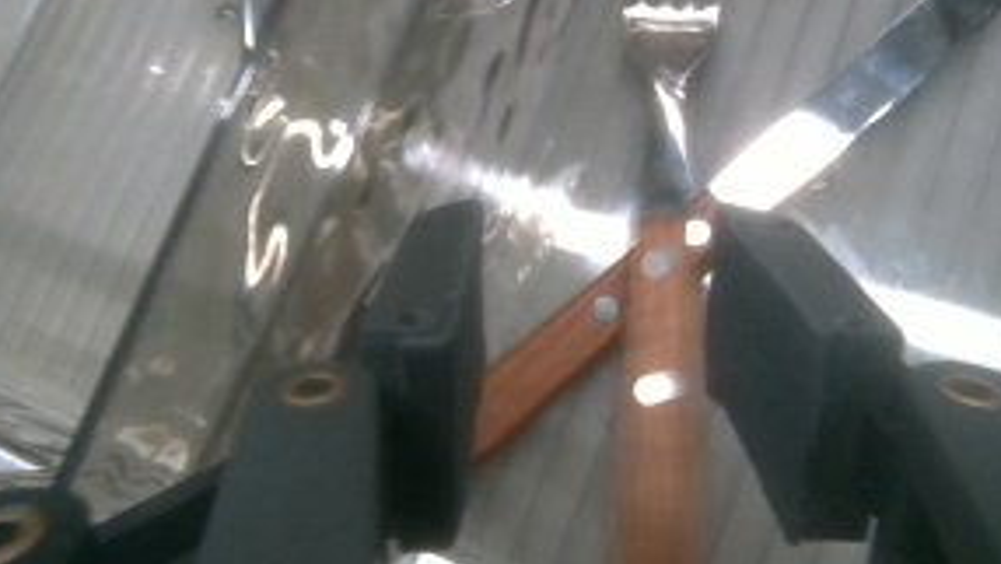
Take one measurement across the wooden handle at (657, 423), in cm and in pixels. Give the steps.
True size ≈ 1.8 cm
Edge pixels: (617, 423), (701, 424)
Apparent size = √((701 − 617)² + (424 − 423)²) = 84 px
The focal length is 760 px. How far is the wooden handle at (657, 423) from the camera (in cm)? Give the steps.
Distance = focal length × true size / apparent size = 760 × 1.8 / 84 = 16.3 cm
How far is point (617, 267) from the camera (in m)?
0.188
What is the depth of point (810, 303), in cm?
7.6
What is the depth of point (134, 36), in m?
0.245
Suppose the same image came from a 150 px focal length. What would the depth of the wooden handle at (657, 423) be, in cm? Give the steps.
Distance = focal length × true size / apparent size = 150 × 1.8 / 84 = 3.2 cm
